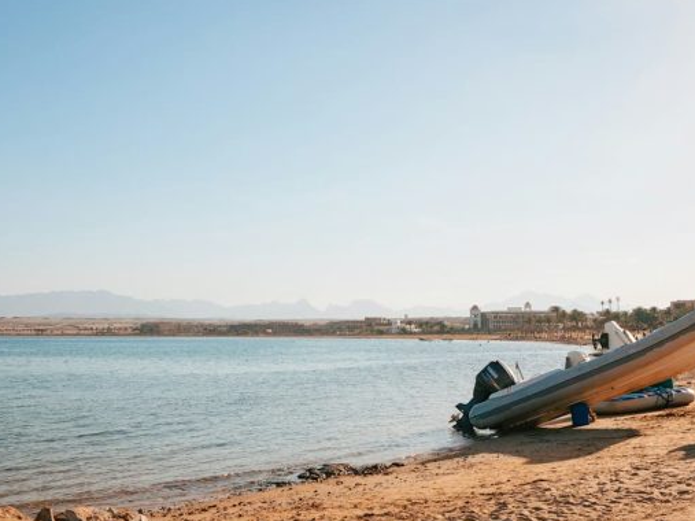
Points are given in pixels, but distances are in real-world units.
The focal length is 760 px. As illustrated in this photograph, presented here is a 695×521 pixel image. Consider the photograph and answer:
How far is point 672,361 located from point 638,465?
5507 millimetres

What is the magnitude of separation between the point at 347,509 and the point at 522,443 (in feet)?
21.2

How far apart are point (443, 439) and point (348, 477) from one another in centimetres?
638

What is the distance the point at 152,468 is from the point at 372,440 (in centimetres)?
623

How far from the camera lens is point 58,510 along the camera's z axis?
31.8 ft

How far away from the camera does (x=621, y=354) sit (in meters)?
15.9

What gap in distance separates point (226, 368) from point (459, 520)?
56.3 meters

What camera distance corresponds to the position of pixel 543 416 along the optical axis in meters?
17.1

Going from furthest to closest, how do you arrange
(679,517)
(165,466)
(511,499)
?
(165,466) > (511,499) > (679,517)

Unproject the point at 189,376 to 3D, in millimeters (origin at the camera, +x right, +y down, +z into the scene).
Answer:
(-10641, 7851, 51742)

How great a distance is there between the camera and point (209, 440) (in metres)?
20.6

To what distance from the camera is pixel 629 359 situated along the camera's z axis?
15694mm

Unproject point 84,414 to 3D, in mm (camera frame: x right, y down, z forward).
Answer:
(-9286, 5457, 27084)

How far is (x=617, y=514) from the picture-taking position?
26.0 ft

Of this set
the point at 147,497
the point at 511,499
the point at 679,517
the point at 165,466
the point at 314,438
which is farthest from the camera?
the point at 314,438

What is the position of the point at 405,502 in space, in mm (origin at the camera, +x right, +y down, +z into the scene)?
(788, 3303, 10385)

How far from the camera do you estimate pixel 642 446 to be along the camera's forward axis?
42.0 ft

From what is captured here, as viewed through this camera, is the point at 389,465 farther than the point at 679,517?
Yes

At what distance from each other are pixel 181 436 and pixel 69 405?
11382 mm

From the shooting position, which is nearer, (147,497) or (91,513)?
(91,513)

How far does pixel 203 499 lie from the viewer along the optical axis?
42.7 feet

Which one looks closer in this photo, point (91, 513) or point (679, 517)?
point (679, 517)

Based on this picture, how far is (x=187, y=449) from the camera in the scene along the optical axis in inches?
756
